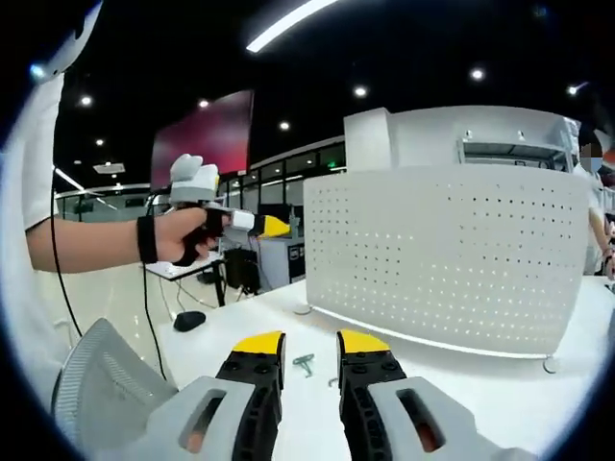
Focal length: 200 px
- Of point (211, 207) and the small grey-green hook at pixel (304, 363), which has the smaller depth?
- Point (211, 207).
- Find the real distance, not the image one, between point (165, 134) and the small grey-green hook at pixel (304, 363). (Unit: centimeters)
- 107.1 cm.
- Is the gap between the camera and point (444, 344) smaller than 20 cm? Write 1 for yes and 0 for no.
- 0
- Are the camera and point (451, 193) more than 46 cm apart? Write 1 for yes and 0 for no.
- 0
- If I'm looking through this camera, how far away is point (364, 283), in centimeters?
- 45.1 cm.
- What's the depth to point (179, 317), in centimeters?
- 41.5 cm.
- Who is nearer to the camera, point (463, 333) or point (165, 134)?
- Point (463, 333).
